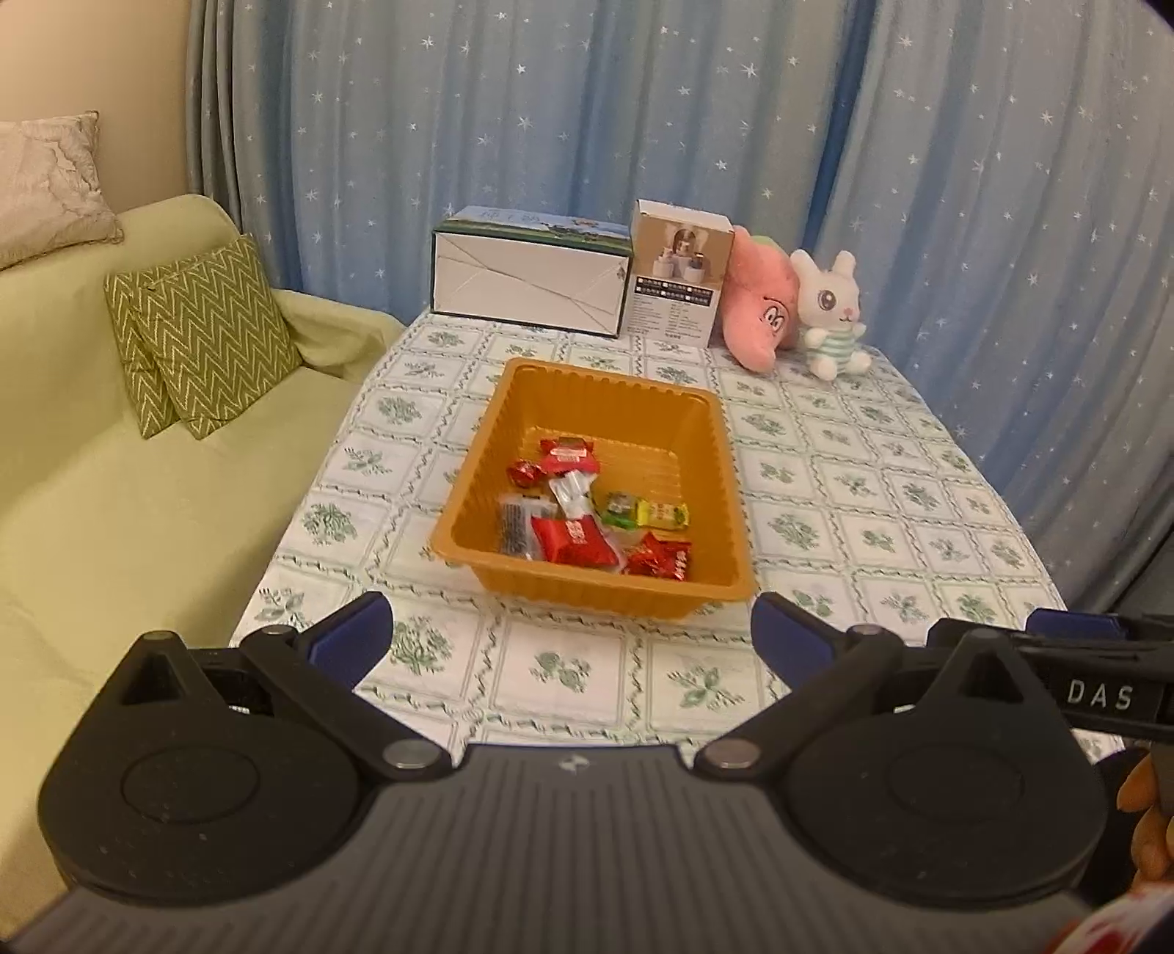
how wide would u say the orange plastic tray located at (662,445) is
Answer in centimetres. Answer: ~21.7 centimetres.
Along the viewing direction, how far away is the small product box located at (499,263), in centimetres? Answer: ~71.7 centimetres.
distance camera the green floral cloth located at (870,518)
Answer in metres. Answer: ~0.521 metres.
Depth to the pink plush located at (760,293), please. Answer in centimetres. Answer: ~74.8 centimetres.
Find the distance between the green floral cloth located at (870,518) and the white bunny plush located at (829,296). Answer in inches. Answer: ~14.0 inches.
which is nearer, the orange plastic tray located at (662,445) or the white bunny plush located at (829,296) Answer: The orange plastic tray.
